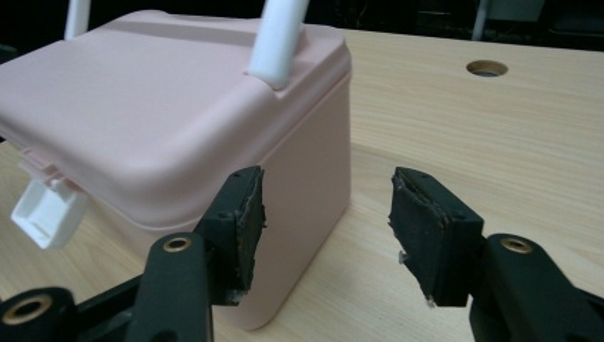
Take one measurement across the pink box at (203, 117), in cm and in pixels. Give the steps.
Actual size ≈ 23.6 cm
Edge pixels: (88, 32), (337, 216)
Size in pixels = √((337 − 88)² + (216 − 32)²) = 310 px
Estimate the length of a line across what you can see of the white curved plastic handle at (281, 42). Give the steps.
Actual size ≈ 1.8 cm
Edge pixels: (256, 35), (295, 46)
Size in pixels = √((295 − 256)² + (46 − 35)²) = 41 px
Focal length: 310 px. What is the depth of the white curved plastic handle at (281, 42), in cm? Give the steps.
Distance from the camera = focal length × actual size / size in pixels = 310 × 1.8 / 41 = 13.6 cm
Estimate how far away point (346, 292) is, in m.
0.218
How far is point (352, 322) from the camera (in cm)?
20.3
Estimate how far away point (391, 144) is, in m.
0.325
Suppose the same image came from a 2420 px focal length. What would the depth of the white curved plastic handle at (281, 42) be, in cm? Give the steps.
Distance from the camera = focal length × actual size / size in pixels = 2420 × 1.8 / 41 = 106.2 cm
